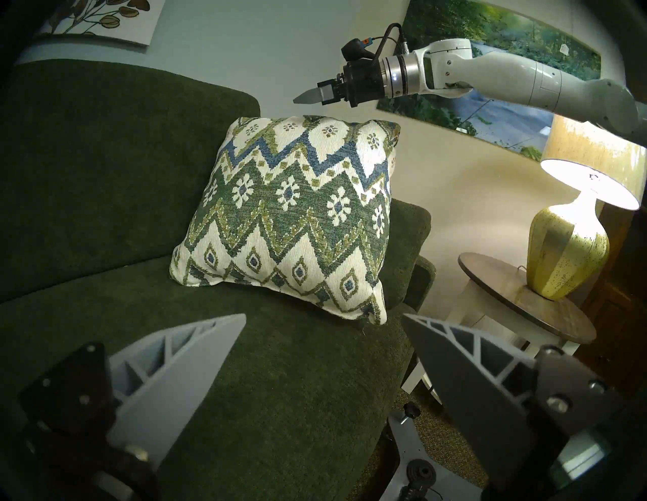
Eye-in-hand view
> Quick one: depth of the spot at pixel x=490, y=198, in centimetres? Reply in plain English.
In camera coordinates, the spot at pixel x=490, y=198 has a depth of 126.1 cm.
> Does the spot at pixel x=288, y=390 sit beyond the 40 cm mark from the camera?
nope
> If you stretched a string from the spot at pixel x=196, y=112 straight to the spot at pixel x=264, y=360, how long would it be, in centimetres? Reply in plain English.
The vector from the spot at pixel x=196, y=112 to the spot at pixel x=264, y=360 has a length of 59.0 cm.
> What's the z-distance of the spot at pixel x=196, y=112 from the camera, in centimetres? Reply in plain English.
Measured from the camera, the spot at pixel x=196, y=112 is 55.6 cm away.
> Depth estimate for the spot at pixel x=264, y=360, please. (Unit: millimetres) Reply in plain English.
Looking through the camera, the spot at pixel x=264, y=360 is about 360 mm away.
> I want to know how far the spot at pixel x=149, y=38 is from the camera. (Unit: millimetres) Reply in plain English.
In this image, the depth of the spot at pixel x=149, y=38 is roughly 593 mm.
